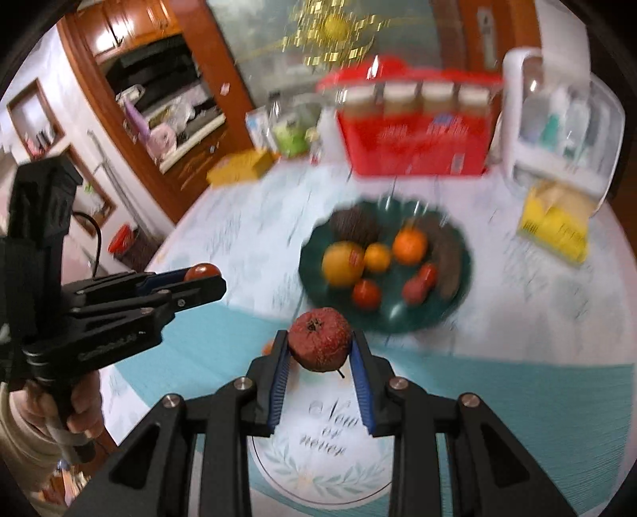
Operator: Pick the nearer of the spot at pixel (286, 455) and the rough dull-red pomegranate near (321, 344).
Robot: the rough dull-red pomegranate near (321, 344)
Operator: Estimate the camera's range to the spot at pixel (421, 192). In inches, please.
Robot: 15.9 in
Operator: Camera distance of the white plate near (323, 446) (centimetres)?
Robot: 21.8 cm
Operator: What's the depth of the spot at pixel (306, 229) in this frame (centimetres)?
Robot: 42.1 cm
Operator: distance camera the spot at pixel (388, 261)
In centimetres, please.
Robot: 30.2 cm
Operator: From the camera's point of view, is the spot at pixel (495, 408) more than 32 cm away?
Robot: no
